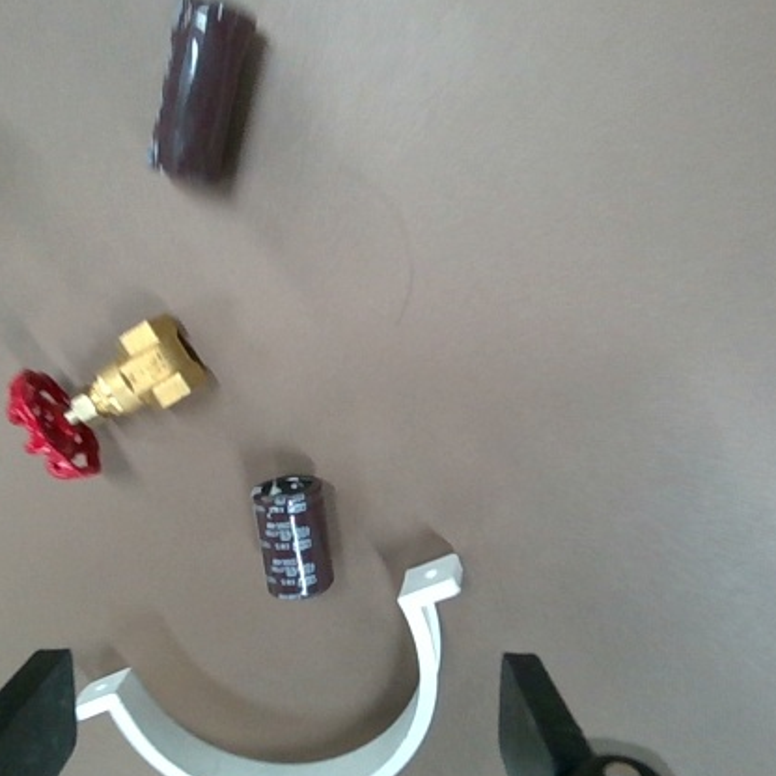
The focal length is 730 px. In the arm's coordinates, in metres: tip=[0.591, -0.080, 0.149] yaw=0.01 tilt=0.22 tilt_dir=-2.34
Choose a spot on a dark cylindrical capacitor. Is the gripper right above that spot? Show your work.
Dark cylindrical capacitor: at (291, 504)
Spot straight below the gripper: (365, 473)
Error right in the picture ≈ -0.028 m
Error up in the picture ≈ -0.007 m
Picture right, in the arm's axes = (cos(yaw), sin(yaw)) = (cos(0.01), sin(0.01)) = (1.000, 0.010)
Picture up, in the arm's axes = (-sin(yaw), cos(yaw)) = (-0.010, 1.000)
Move = error right · picture right + error up · picture up = -0.028 · (1.000, 0.010) + (-0.007) · (-0.010, 1.000) = (-0.028, -0.007) m
Target = tip + move = (0.591, -0.080) + (-0.028, -0.007) = (0.563, -0.087) m
Length of the move = √((-0.028)² + (-0.007)²) = 0.029 m
Lined up (within 0.02 m)? 0.029 ≥ 0.02, so no
